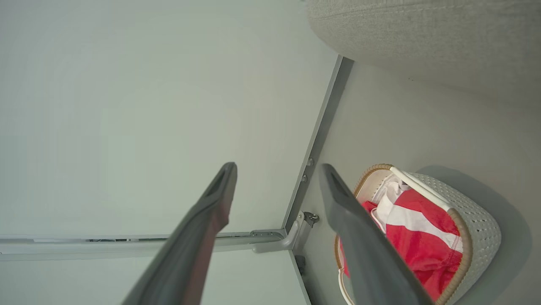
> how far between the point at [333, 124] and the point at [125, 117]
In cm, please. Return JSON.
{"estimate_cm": 71.9}
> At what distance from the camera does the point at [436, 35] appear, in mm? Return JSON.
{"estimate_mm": 167}
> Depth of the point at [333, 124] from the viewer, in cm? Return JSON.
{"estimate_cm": 81.1}
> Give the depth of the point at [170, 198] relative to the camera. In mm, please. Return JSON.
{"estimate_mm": 812}
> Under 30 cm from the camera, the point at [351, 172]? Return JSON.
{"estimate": false}
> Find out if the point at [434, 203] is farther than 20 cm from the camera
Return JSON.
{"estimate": true}
